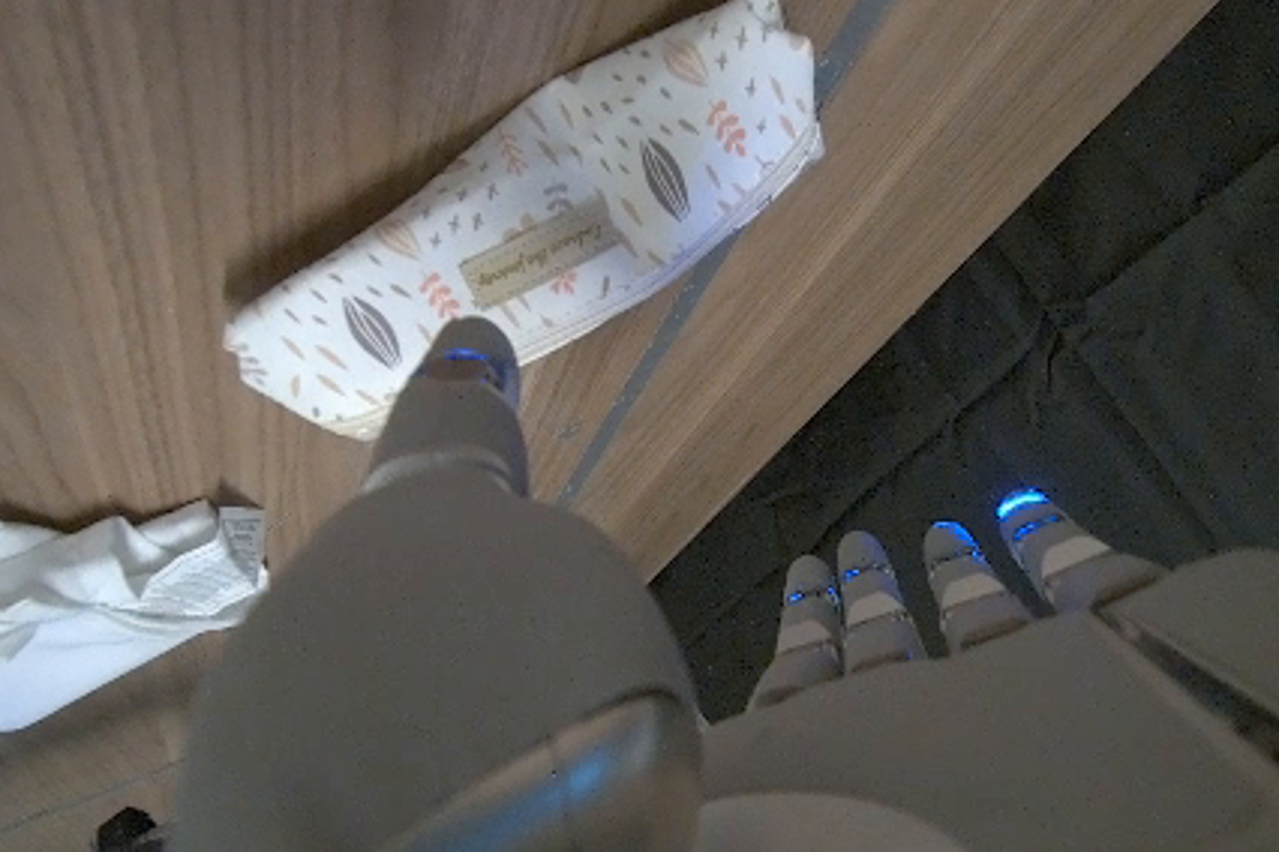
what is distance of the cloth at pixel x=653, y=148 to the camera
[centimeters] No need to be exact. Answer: Around 20 cm
